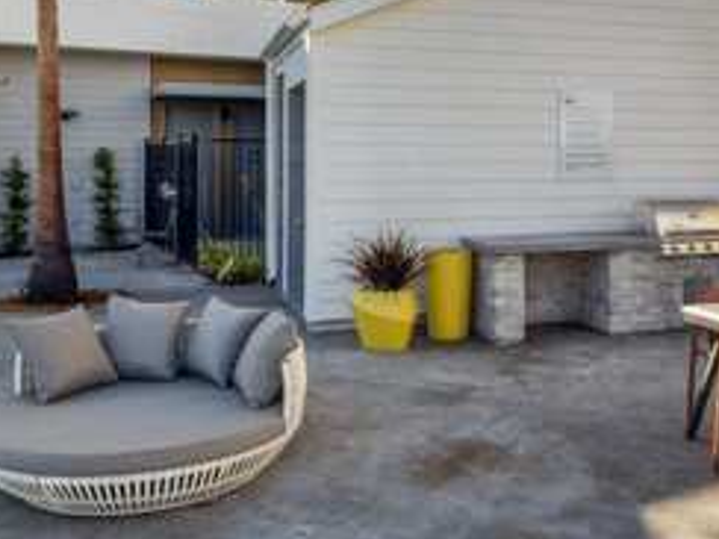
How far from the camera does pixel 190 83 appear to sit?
54.5ft

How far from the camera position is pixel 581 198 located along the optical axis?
9.03 m

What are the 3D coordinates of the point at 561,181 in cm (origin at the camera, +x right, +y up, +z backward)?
(228, 100, -899)

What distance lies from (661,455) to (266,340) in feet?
8.28

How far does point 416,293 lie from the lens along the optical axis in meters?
8.80

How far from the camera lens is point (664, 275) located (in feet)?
28.3

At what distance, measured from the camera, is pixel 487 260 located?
832 centimetres

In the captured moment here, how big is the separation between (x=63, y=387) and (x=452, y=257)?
4114 mm

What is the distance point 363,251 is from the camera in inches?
337

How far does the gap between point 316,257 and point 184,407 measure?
12.6 feet

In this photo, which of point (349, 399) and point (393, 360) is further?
point (393, 360)

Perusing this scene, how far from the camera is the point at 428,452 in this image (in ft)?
17.6

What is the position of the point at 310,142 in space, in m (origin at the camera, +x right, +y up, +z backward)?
(-0.44, 1.31, -8.45)

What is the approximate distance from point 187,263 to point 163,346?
870 cm

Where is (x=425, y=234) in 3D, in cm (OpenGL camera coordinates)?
(75, 40, -878)

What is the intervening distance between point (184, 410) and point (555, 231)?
209 inches

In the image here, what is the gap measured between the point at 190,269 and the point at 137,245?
3.19 metres

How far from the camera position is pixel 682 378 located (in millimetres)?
6782

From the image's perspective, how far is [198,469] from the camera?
455cm
